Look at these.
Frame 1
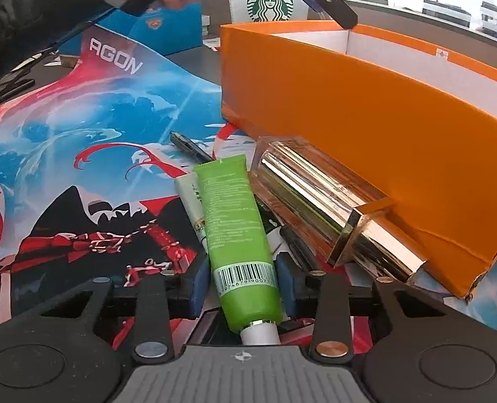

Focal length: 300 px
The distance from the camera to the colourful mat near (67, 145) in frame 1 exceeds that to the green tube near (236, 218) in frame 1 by 148 mm.
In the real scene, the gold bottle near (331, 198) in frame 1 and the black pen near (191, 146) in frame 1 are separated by 140 mm, point to point.
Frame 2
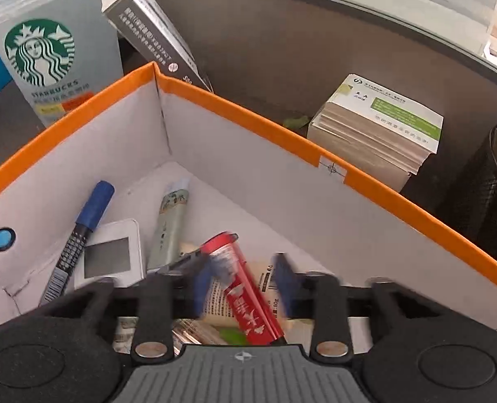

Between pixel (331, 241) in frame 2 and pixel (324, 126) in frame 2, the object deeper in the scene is pixel (324, 126) in frame 2.
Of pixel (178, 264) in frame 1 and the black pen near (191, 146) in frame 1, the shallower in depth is pixel (178, 264) in frame 1.
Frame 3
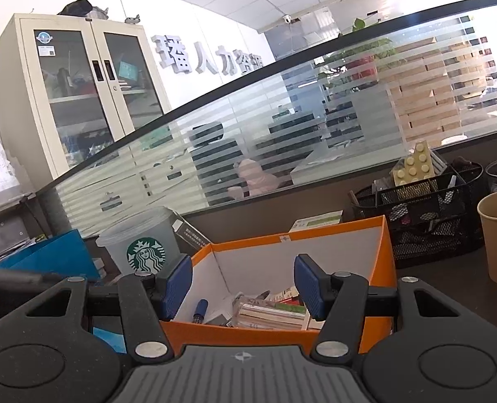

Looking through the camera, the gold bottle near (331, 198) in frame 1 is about 159 mm away.
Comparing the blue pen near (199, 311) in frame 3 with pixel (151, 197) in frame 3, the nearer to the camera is the blue pen near (199, 311) in frame 3.
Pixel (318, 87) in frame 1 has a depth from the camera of 189 mm.
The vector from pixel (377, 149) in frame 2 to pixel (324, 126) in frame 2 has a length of 48 mm.
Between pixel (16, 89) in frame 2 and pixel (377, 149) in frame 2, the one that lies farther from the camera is pixel (16, 89) in frame 2.
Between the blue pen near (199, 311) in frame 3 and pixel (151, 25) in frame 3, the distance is 2532 mm.
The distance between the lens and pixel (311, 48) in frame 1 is 180 mm.
